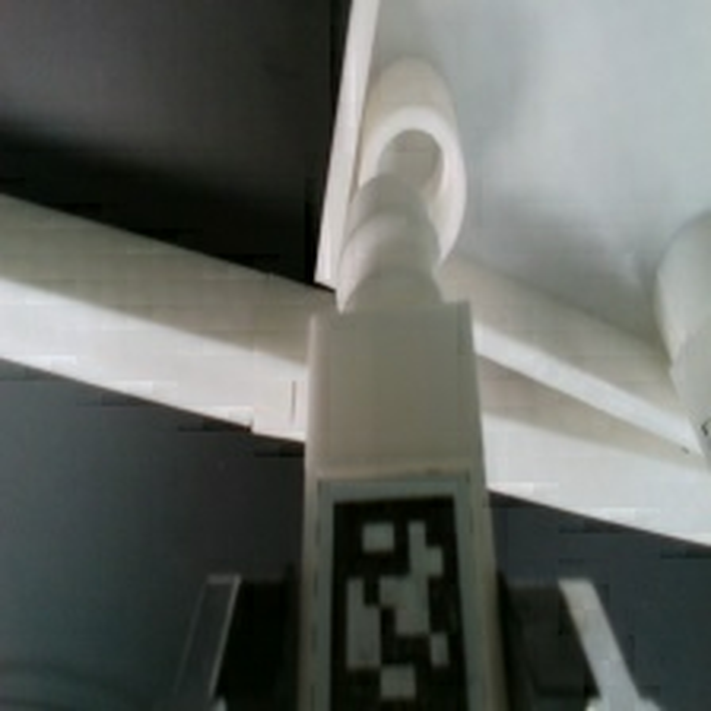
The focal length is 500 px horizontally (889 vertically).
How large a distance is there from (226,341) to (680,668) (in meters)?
0.264

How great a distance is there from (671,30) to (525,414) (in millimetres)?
85

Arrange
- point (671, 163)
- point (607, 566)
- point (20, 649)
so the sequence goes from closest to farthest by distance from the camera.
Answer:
point (671, 163), point (607, 566), point (20, 649)

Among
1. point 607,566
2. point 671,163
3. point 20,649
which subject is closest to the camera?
point 671,163

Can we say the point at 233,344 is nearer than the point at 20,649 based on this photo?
Yes

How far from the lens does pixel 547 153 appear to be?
0.177 metres

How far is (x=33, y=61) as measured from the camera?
178 mm

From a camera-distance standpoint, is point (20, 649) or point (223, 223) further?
point (20, 649)

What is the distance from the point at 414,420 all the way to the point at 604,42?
0.126 meters

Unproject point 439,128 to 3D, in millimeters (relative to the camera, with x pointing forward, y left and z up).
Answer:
(148, -23, 37)

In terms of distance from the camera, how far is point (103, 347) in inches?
7.08

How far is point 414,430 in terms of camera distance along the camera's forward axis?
0.079 metres

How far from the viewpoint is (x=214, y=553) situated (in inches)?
10.28

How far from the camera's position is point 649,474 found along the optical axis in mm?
191

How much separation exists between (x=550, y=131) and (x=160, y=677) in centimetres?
27.0

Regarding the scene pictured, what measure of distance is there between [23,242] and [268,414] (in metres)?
0.095

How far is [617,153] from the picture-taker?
176mm

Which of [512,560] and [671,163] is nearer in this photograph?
[671,163]

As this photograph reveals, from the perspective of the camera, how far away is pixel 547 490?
7.68 inches

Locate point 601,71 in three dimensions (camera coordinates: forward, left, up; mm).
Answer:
(167, -80, 52)

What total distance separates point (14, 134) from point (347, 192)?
13.1 centimetres

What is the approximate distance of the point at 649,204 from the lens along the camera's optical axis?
0.181 meters

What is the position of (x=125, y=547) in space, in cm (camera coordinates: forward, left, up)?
(26.2, 12.2, -5.8)
